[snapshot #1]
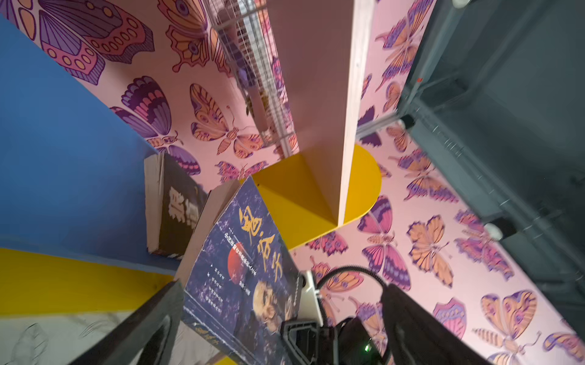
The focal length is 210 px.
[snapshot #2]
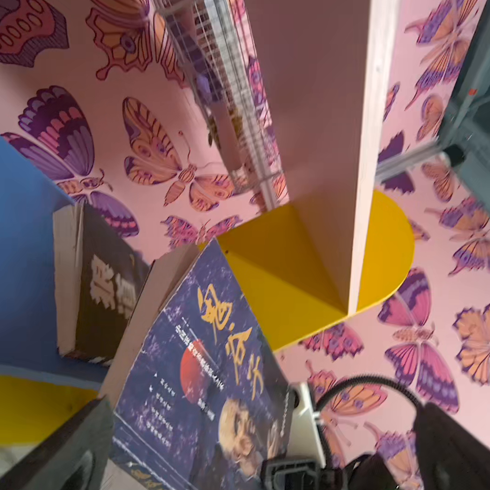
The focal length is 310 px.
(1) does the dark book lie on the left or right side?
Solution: left
